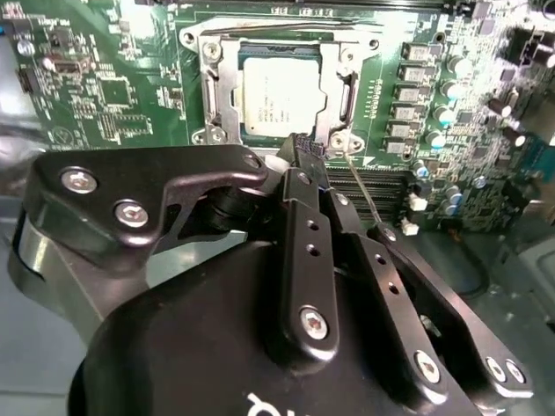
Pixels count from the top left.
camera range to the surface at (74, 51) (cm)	18.0
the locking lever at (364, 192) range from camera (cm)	21.9
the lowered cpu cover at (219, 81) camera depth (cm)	18.2
